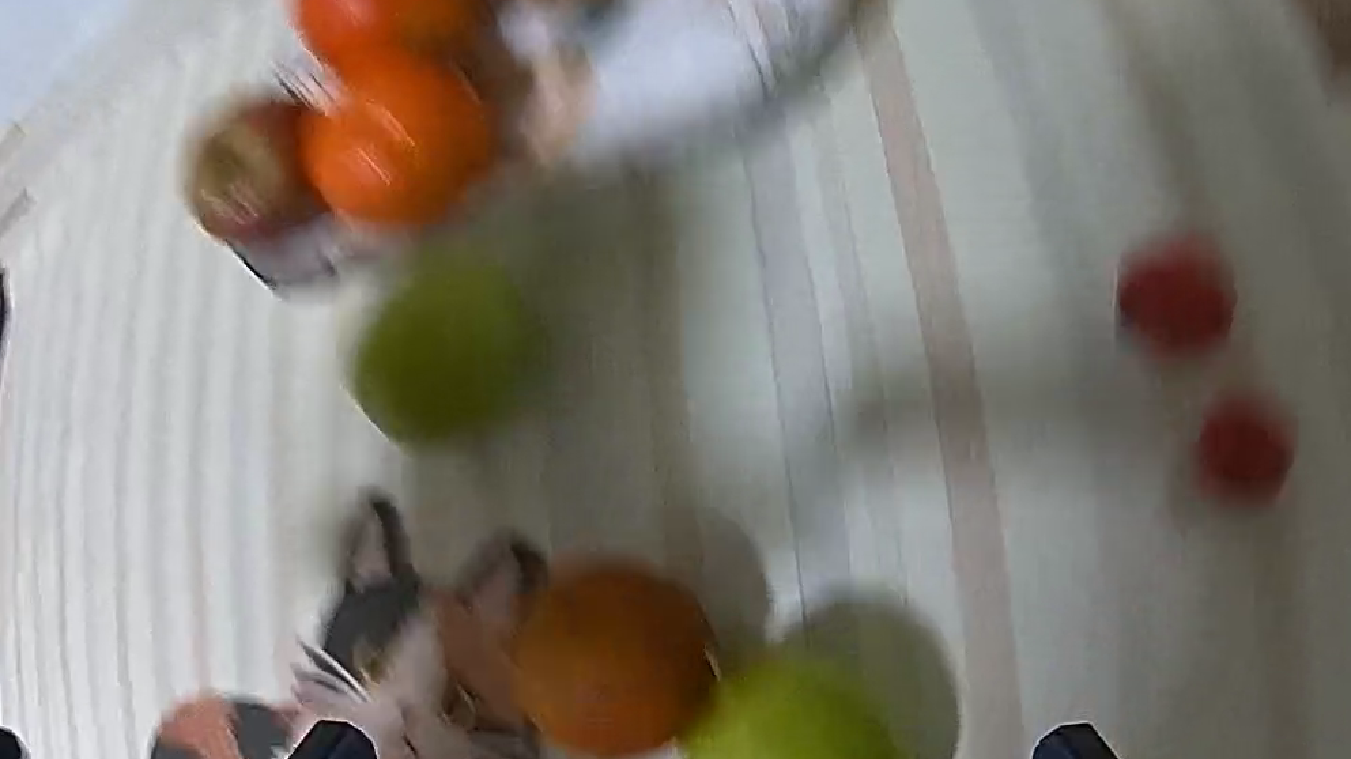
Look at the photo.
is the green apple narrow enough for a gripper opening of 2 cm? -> Nope.
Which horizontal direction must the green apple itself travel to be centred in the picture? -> Right.
